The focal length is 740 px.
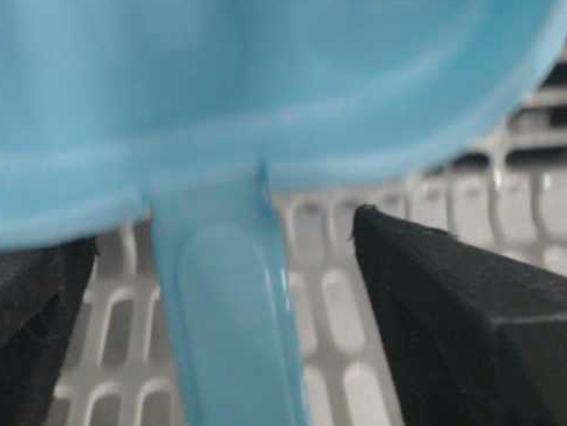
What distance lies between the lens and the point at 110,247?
25.6cm

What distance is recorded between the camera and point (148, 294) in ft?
0.812

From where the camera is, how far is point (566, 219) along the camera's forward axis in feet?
0.823

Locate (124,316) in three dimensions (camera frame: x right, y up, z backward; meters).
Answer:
(-0.053, -0.034, -0.243)

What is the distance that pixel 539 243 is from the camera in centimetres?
24.7

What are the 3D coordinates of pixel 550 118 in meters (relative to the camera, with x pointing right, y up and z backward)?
(0.086, 0.030, -0.243)

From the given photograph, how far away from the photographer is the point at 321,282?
9.81 inches

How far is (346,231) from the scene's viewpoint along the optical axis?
0.253 metres

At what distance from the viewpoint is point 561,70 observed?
23.5cm

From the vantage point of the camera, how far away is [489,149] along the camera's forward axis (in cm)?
24.7

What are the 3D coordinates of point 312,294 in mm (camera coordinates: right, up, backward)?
(10, -27, -247)

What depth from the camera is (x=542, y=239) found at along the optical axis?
0.247 m
